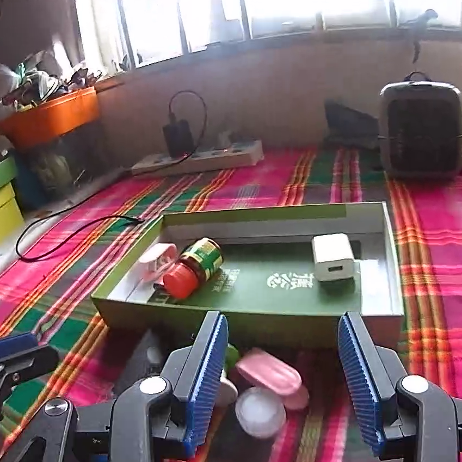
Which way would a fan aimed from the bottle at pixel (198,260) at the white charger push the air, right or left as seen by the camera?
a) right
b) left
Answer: a
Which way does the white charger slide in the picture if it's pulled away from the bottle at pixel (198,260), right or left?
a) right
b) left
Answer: a
